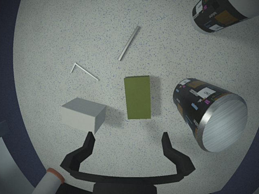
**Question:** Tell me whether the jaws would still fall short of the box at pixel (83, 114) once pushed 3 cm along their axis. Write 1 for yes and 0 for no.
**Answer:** 1

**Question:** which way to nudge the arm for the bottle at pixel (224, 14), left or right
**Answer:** Right

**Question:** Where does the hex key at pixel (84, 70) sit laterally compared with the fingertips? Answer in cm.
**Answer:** 8.6 cm to the left

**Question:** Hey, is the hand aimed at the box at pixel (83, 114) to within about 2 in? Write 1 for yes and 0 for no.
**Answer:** 0

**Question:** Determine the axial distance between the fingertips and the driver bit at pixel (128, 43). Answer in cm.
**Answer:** 12.1 cm

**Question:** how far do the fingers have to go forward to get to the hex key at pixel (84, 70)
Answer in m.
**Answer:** 0.115 m

